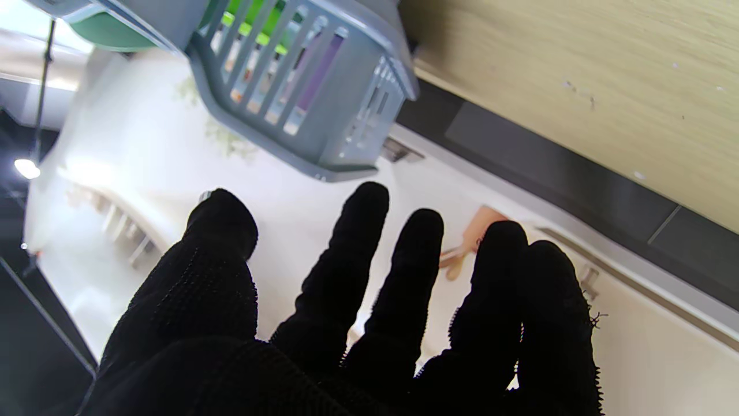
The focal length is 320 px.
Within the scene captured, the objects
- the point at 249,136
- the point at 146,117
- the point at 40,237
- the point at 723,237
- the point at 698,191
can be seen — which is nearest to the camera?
the point at 249,136

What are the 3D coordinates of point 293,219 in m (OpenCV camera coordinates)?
(-0.167, 0.014, 0.803)

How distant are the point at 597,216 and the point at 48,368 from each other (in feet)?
11.491

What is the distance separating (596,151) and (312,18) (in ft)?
1.397

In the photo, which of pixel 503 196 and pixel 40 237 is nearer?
pixel 503 196

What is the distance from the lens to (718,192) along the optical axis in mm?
338

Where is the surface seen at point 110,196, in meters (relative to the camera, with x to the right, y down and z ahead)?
(-0.806, -0.056, 1.018)

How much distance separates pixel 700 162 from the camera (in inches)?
11.86

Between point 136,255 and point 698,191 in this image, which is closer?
point 698,191

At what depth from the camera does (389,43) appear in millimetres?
263

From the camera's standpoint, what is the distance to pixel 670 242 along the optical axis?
0.466m

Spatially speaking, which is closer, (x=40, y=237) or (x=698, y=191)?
(x=698, y=191)

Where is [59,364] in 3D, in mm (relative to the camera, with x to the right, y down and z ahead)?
(-2251, 1128, 2331)

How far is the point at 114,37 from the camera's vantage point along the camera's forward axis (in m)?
0.321

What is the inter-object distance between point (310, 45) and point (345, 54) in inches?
1.22

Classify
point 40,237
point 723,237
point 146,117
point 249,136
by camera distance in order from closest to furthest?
1. point 249,136
2. point 723,237
3. point 146,117
4. point 40,237

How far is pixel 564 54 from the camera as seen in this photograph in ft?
0.860

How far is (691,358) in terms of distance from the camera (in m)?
0.458

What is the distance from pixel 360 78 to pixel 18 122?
4.472 meters

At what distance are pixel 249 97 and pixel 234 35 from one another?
0.057 m

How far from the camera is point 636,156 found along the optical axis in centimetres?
38.2

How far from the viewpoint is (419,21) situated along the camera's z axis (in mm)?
366

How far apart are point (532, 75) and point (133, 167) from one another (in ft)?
3.544
